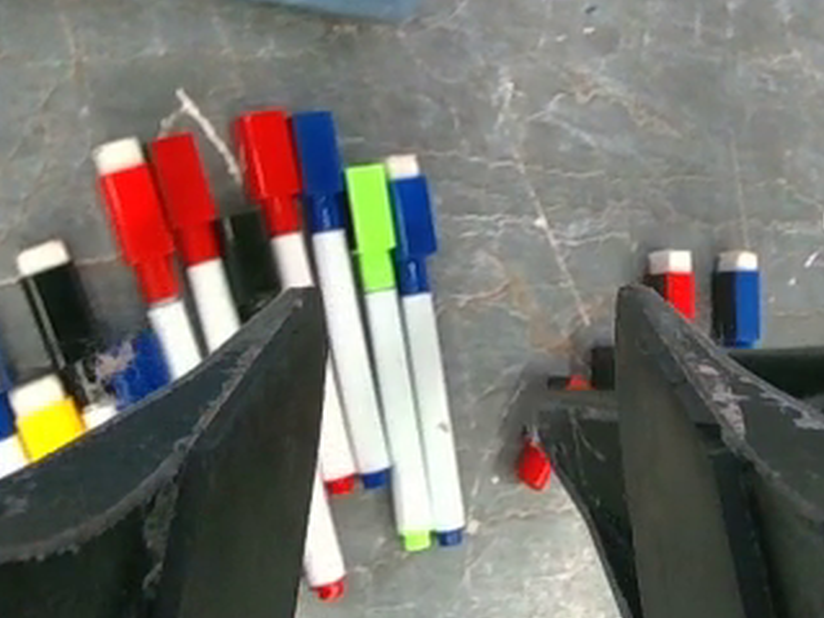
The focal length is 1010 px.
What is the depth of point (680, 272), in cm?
32.8
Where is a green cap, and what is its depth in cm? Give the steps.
Location: (368, 182)
Edge pixels: (363, 167), (382, 287)
Size in pixels = sqrt((382 - 363)^2 + (287 - 167)^2) = 121 px
Actual size: about 3.4 cm
Depth = focal length * actual size / size in pixels = 1010 * 3.4 / 121 = 28.4 cm
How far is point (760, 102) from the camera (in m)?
0.373
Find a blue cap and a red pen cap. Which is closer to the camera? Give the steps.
Blue cap: at (316, 125), depth: about 27.5 cm
Red pen cap: at (120, 164), depth: about 25.0 cm
Comparison: 25.0 < 27.5
Closer: red pen cap
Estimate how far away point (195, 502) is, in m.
0.080
